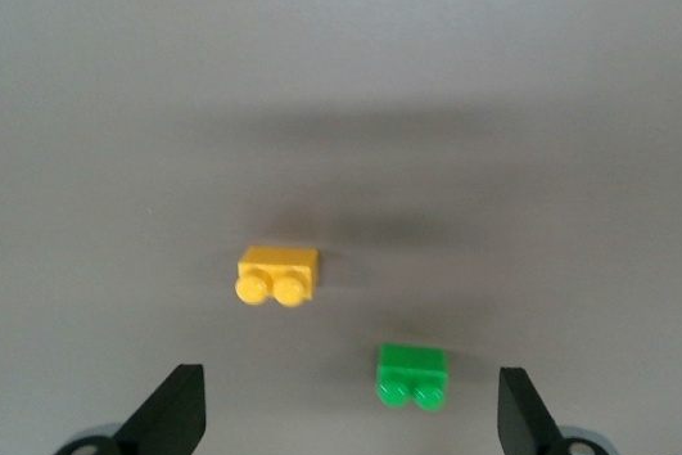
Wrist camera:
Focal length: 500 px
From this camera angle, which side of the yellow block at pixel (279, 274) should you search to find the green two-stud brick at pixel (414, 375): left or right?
right
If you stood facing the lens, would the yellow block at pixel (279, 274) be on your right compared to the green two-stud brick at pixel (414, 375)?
yes
